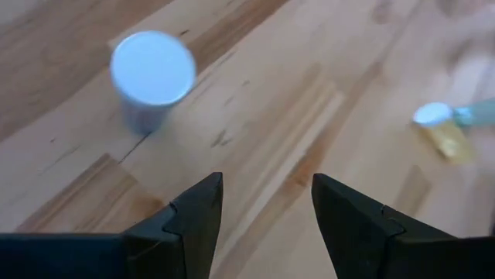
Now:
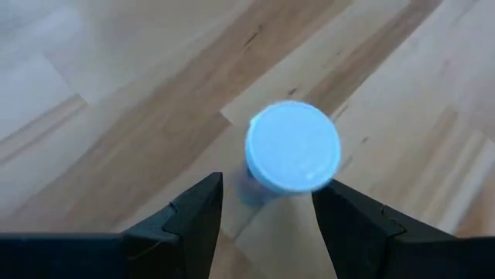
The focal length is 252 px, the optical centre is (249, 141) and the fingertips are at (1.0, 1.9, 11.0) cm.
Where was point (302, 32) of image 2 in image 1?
out of view
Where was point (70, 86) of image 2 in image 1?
out of view
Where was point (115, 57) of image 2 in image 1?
out of view
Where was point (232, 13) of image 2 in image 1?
out of view
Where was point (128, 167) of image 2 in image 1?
out of view
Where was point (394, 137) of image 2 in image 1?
[269, 83]
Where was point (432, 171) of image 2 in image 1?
[294, 113]
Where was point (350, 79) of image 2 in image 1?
[237, 29]
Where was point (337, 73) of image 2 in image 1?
[227, 21]
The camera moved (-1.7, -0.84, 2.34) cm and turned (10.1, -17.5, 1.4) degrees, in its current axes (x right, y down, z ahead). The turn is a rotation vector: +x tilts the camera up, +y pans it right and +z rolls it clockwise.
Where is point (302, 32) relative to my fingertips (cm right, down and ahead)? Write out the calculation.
Match in image 1: out of view, so can't triangulate
Depth by eye ≈ 15.6 cm
Right of the camera = (x - centre x) · depth / focal length = (302 - 249) · 15.6 / 252 = 3.3 cm
Down from the camera = (y - centre y) · depth / focal length = (32 - 141) · 15.6 / 252 = -6.7 cm
Offset = (right, down, depth) - fingertips = (3.3, -6.7, 15.6) - (1.0, 1.9, 11.0) = (2.3, -8.6, 4.6) cm
Between the fingers? no
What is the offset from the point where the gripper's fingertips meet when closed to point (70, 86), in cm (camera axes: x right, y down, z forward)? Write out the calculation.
Match in image 1: out of view, so can't triangulate
Depth by eye ≈ 12.1 cm
Right of the camera = (x - centre x) · depth / focal length = (70 - 249) · 12.1 / 252 = -8.6 cm
Down from the camera = (y - centre y) · depth / focal length = (86 - 141) · 12.1 / 252 = -2.6 cm
Offset = (right, down, depth) - fingertips = (-8.6, -2.6, 12.1) - (1.0, 1.9, 11.0) = (-9.6, -4.5, 1.1) cm
Between the fingers? no
